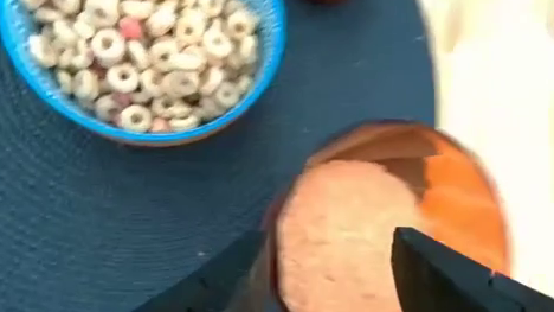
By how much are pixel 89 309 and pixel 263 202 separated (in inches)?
4.21

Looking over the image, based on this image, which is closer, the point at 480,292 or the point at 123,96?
the point at 480,292

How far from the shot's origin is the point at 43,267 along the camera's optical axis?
19.9 cm

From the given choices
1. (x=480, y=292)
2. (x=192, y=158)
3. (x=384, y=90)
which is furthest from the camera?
(x=384, y=90)

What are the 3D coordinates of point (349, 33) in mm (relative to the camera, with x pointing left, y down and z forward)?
(-50, -84, 265)

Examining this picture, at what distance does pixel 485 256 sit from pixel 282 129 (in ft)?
0.446

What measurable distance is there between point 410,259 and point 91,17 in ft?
0.541

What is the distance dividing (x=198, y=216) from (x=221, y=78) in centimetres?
8.0

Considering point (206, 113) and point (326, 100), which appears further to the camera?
point (326, 100)

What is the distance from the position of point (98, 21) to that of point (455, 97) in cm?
23.4

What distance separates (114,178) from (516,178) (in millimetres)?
278

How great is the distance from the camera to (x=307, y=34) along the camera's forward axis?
25.8cm

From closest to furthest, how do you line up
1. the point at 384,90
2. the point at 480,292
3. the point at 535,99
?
the point at 480,292
the point at 384,90
the point at 535,99

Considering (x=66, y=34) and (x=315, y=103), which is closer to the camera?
(x=66, y=34)

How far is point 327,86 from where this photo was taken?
0.833ft

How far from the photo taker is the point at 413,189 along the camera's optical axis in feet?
0.528

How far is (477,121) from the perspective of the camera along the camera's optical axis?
0.280 metres

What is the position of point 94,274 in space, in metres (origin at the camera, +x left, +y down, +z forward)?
(0.095, 0.062, 0.203)

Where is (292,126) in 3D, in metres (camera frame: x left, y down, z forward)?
(-0.010, -0.018, 0.243)

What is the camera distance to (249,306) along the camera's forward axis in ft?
0.251

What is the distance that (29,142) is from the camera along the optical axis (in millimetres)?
209

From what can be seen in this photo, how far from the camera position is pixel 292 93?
24.8cm

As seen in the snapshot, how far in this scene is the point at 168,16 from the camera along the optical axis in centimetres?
18.2
